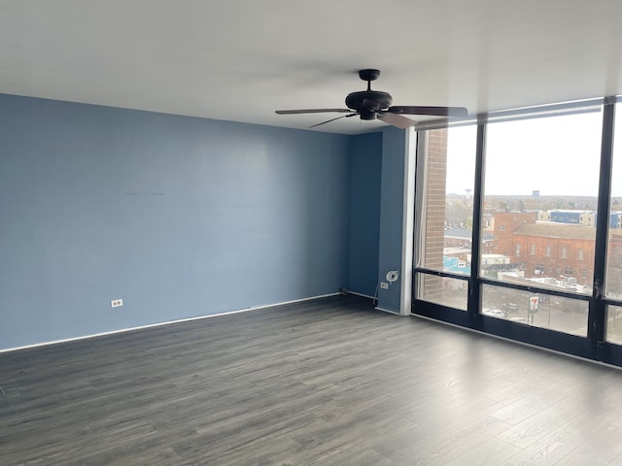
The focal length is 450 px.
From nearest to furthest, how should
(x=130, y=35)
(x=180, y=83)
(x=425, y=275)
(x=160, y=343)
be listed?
(x=130, y=35) < (x=180, y=83) < (x=160, y=343) < (x=425, y=275)

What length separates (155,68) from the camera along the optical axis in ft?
11.4

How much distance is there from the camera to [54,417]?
328 cm

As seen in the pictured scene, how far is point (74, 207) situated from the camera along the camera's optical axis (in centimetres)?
484

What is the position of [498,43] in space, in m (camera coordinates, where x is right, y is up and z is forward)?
(1.16, 1.18, 2.81)

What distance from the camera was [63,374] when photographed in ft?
13.2

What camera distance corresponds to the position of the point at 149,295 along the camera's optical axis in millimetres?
5387

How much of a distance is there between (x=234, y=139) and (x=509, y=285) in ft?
12.5

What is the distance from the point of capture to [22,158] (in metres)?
4.52

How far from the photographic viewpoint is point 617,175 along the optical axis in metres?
4.25

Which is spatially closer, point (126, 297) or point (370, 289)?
point (126, 297)

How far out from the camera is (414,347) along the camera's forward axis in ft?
16.0

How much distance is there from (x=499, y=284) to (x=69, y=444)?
4.42 meters

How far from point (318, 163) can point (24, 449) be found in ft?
16.5

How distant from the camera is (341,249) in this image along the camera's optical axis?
721 cm

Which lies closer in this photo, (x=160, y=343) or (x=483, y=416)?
(x=483, y=416)

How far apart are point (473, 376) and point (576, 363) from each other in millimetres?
1150

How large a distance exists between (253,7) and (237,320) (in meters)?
4.15

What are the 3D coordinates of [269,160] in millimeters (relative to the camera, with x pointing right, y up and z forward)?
(-577, 1011, 6336)

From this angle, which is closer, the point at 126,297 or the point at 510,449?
the point at 510,449

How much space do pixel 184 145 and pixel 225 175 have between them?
0.66 meters

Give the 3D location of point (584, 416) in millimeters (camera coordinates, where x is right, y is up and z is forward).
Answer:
(2022, -1361, 3352)

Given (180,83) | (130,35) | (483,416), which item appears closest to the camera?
(130,35)
